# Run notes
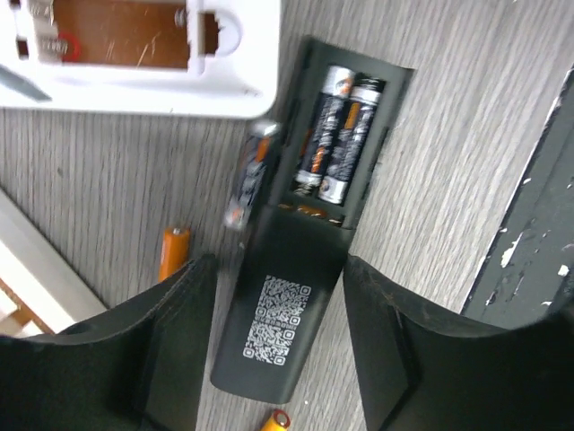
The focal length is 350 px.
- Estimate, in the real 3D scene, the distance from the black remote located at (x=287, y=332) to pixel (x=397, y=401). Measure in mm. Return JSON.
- {"result_mm": 71}
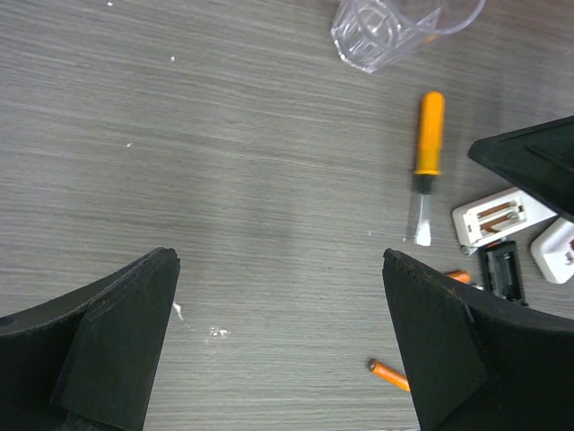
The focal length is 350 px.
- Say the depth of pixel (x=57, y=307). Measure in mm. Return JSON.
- {"result_mm": 89}
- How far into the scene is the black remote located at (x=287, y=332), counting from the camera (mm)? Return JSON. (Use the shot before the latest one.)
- {"result_mm": 143}
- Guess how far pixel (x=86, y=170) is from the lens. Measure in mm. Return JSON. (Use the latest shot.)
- {"result_mm": 248}
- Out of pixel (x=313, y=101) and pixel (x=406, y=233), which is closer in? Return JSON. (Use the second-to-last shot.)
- {"result": "pixel (x=313, y=101)"}
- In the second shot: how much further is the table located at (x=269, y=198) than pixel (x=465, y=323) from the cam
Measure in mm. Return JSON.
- {"result_mm": 197}
